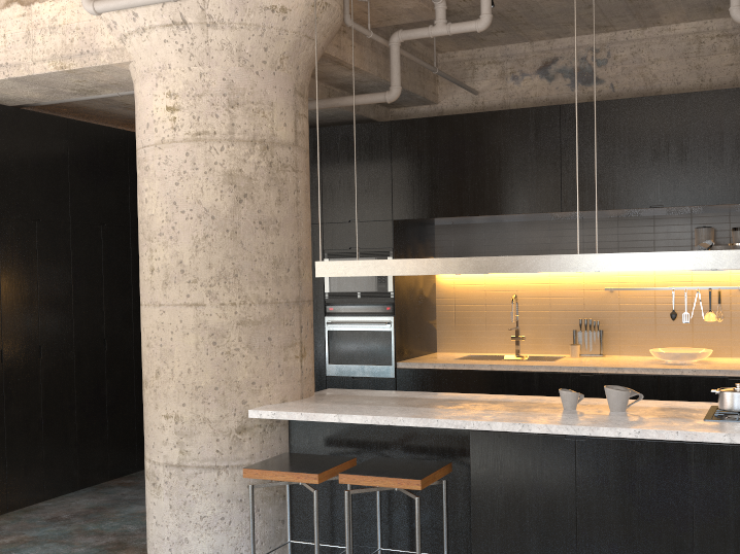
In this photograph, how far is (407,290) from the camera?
8.10m

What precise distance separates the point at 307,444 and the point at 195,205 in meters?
1.56

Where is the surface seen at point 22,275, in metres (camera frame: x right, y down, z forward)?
(-2.63, -0.01, 6.95)

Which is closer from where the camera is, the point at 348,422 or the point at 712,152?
the point at 348,422

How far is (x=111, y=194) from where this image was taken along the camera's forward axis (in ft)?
25.8

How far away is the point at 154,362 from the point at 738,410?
329 centimetres

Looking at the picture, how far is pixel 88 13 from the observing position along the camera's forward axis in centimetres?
567

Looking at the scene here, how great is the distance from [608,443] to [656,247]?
3.91m

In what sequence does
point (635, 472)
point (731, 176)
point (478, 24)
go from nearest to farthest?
1. point (635, 472)
2. point (478, 24)
3. point (731, 176)

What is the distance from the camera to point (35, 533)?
6173 millimetres

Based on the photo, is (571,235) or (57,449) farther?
(571,235)

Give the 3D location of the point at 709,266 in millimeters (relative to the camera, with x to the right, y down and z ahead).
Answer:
(1631, -52, 4369)

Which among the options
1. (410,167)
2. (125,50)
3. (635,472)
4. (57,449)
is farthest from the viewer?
(410,167)

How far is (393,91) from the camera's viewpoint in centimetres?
645

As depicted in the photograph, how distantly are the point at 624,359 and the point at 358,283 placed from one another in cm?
235

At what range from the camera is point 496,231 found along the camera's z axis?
849cm

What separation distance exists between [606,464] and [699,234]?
3771 mm

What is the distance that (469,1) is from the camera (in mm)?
7080

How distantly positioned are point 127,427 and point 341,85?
3.50 metres

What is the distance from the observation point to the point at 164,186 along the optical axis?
539cm

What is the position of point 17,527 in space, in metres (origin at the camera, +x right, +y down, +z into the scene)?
(-2.45, 1.74, 6.34)

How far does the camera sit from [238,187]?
534 cm

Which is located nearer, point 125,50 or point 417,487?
point 417,487
